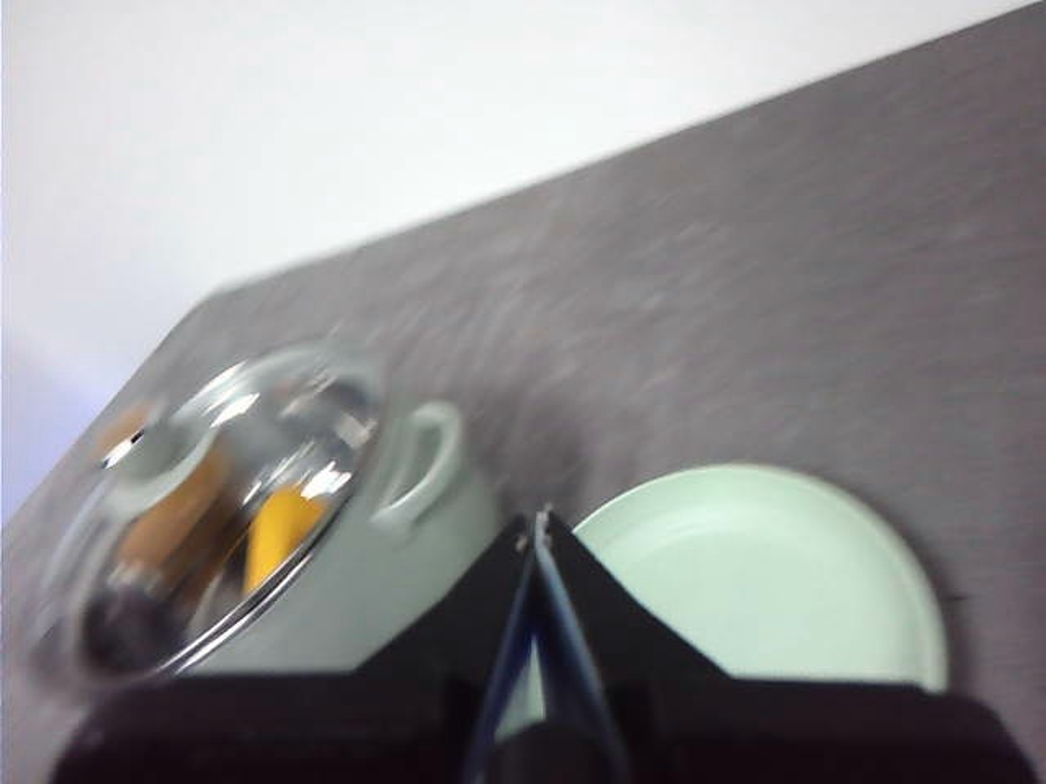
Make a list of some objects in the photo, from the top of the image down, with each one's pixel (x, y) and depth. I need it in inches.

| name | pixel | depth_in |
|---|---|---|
| yellow object | [286, 516] | 18.0 |
| light green plate | [770, 572] | 14.2 |
| metal pot | [147, 582] | 17.5 |

